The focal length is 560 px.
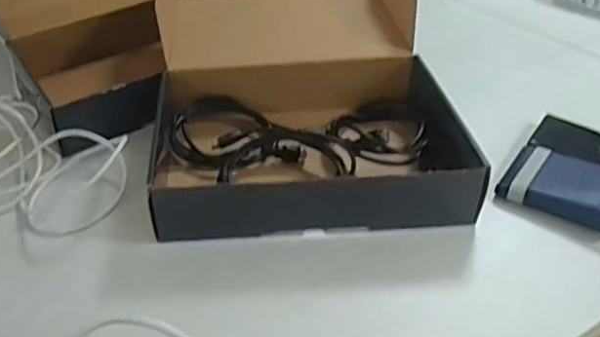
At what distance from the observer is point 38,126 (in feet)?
2.351

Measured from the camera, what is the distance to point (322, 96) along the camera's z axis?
29.63 inches

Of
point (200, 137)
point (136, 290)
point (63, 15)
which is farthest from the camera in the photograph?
point (63, 15)

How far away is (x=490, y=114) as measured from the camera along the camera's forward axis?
752mm

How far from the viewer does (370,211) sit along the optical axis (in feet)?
2.029

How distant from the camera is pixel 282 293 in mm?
546

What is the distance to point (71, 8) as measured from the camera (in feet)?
3.492

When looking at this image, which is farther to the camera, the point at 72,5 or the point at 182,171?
the point at 72,5

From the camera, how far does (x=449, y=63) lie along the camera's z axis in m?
0.803

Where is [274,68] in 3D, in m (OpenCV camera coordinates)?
(-0.034, -0.129, 0.719)

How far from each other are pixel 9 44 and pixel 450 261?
25.79 inches

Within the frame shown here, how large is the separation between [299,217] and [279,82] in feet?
0.674

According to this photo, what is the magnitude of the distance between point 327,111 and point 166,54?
0.230 metres

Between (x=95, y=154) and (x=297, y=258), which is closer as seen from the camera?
(x=297, y=258)

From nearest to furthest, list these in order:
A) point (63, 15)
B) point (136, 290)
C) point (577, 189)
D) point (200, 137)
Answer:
point (136, 290) → point (577, 189) → point (200, 137) → point (63, 15)

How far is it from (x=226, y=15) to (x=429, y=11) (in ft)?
1.091

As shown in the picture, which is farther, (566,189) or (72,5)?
(72,5)

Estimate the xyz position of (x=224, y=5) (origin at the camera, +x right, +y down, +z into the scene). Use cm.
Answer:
(-12.1, -26.2, 87.3)

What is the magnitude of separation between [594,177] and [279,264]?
353 mm

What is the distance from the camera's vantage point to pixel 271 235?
1.987 feet

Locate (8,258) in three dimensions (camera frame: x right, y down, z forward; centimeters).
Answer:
(-29.6, 9.2, 55.0)

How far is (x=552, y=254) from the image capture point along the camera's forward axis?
2.006 feet

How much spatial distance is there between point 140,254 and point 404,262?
0.266 metres
